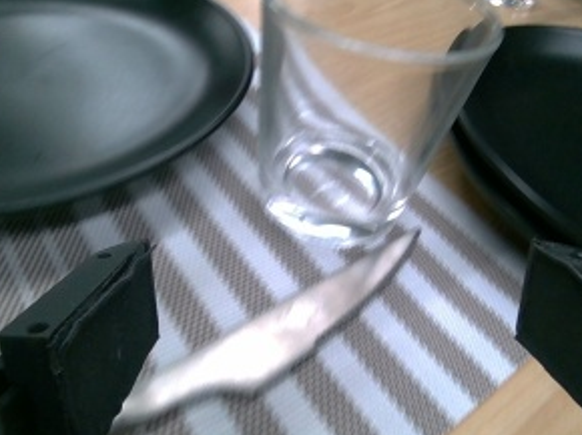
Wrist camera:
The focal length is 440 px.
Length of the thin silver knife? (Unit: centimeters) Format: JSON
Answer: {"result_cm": 10.2}
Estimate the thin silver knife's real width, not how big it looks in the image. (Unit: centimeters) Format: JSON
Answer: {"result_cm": 2.0}
